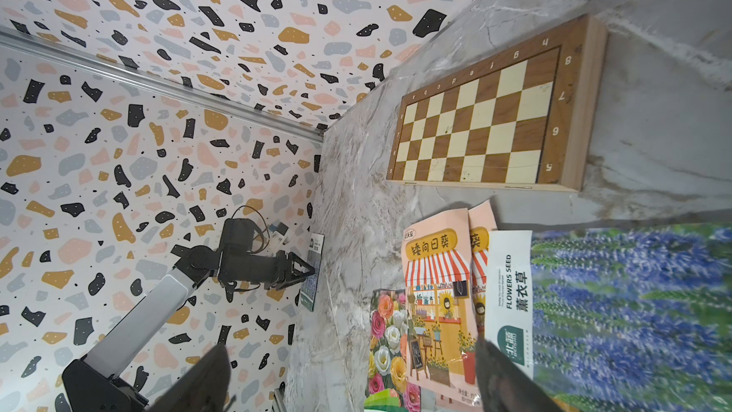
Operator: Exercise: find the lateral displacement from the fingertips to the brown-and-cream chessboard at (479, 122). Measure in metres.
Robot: right 0.121
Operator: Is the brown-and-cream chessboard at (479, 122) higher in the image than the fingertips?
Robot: yes
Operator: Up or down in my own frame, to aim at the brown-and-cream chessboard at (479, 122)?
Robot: up
